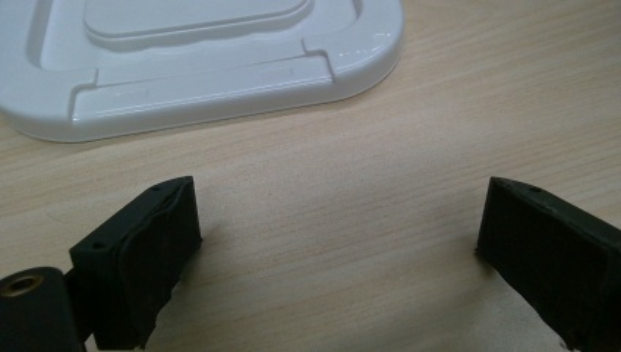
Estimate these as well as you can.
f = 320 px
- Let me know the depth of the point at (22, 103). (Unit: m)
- around 0.113 m
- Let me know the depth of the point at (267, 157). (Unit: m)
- around 0.116 m
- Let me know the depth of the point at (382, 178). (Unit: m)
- around 0.112 m
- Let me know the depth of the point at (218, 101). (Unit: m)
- around 0.116 m
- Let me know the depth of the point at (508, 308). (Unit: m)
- around 0.093 m
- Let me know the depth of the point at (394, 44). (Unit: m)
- around 0.126 m
